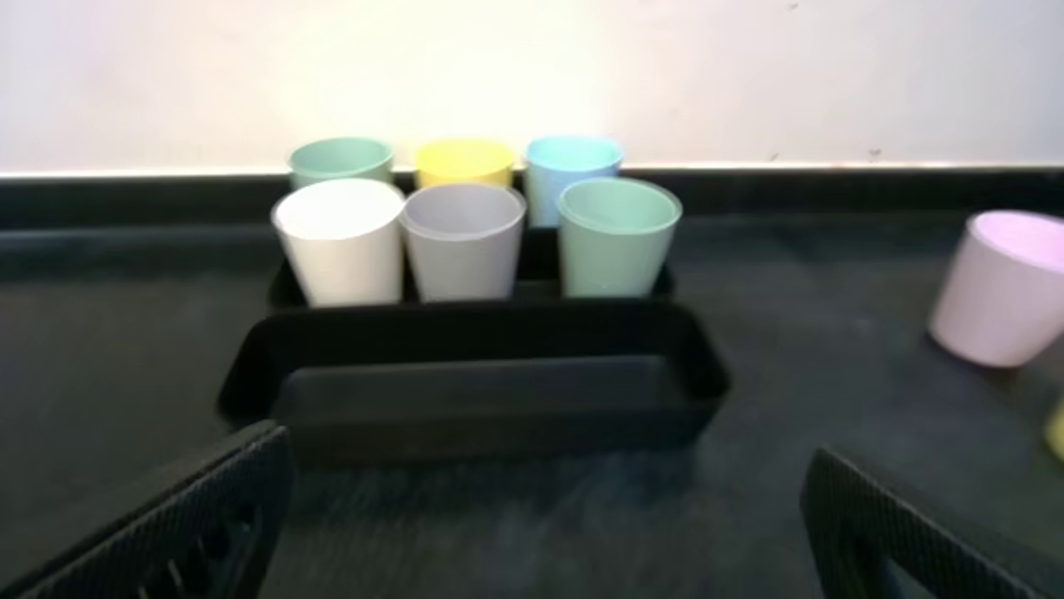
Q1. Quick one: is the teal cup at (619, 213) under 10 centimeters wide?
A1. Yes

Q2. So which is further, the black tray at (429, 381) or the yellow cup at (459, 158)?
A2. The yellow cup is further away.

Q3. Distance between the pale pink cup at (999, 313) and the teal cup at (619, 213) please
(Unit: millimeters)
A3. Estimated: 241 millimeters.

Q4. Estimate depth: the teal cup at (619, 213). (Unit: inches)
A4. Somewhere near 14.4 inches.

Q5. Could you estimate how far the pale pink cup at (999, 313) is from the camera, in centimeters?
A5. The pale pink cup at (999, 313) sits about 32.9 centimeters away.

